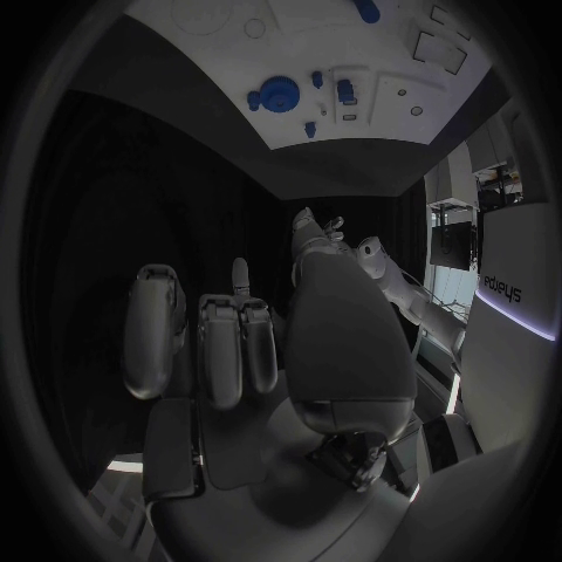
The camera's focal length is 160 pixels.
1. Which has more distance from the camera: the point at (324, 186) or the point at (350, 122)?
the point at (324, 186)
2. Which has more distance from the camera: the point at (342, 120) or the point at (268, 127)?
the point at (268, 127)
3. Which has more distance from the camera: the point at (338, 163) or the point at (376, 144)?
the point at (338, 163)
